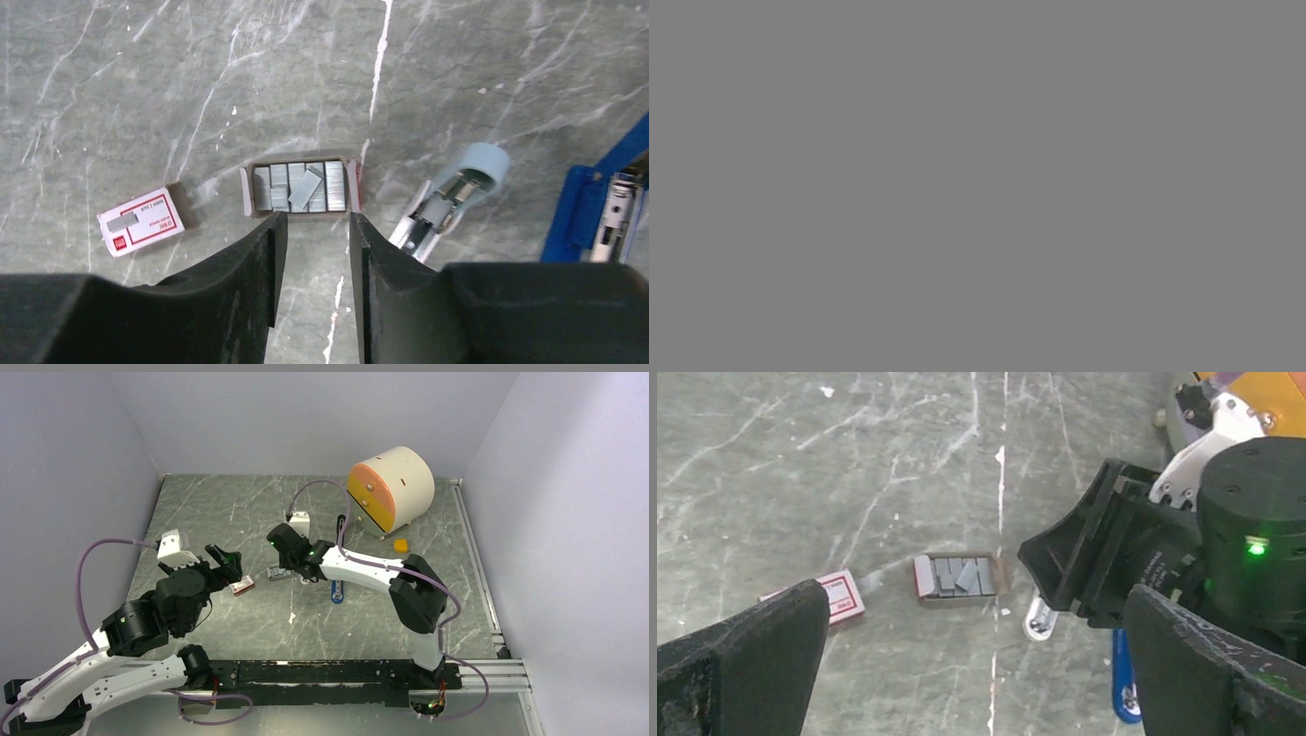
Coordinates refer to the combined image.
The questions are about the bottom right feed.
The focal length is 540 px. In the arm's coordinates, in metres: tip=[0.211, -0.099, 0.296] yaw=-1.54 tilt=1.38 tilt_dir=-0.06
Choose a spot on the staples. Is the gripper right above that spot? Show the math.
Staples: at (958, 576)
Where the gripper would land: (809, 716)
Gap right in the image ≈ 0.105 m
Gap up in the image ≈ 0.124 m
Image right, in the arm's axes = (cos(yaw), sin(yaw)) = (cos(-1.54), sin(-1.54)) = (0.031, -1.000)
Image up, in the arm's axes = (-sin(yaw), cos(yaw)) = (1.000, 0.031)
Move = gap right × image right + gap up × image up = 0.105 × (0.031, -1.000) + 0.124 × (1.000, 0.031) = (0.127, -0.101) m
New position = tip + move = (0.211, -0.099) + (0.127, -0.101) = (0.338, -0.200) m
Length of the move = √(0.127² + (-0.101)²) = 0.162 m
Lined up (within 0.02 m)? 0.162 ≥ 0.02, so no
